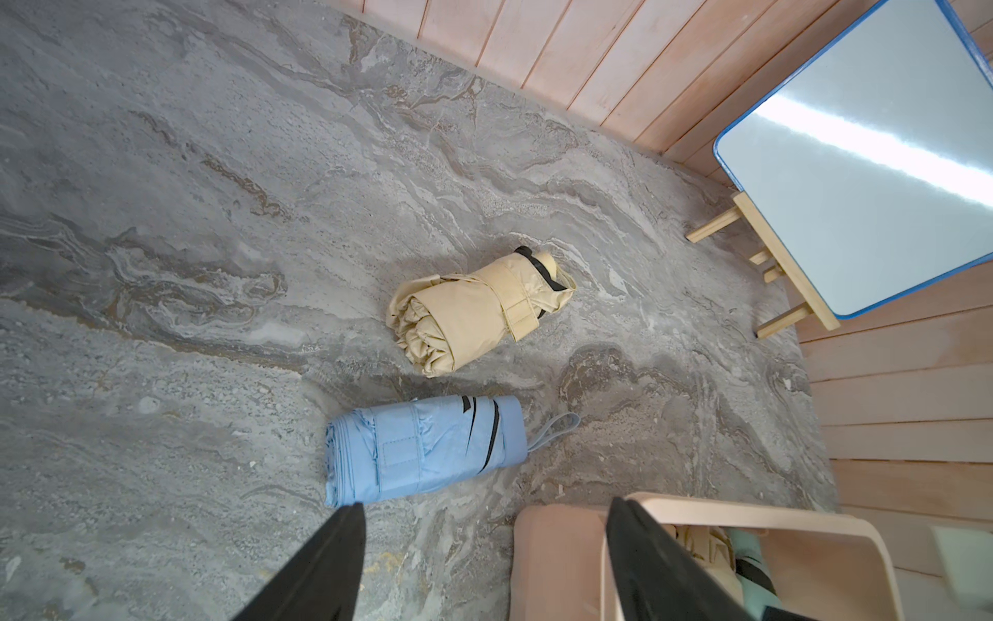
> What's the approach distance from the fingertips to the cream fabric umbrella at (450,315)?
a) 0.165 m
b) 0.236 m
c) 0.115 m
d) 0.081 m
a) 0.165 m
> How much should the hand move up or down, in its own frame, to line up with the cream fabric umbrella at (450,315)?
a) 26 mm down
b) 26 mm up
a) 26 mm down
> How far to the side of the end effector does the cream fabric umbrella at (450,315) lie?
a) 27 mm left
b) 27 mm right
a) 27 mm left
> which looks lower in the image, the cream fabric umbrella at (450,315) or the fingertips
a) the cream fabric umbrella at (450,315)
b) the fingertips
b) the fingertips
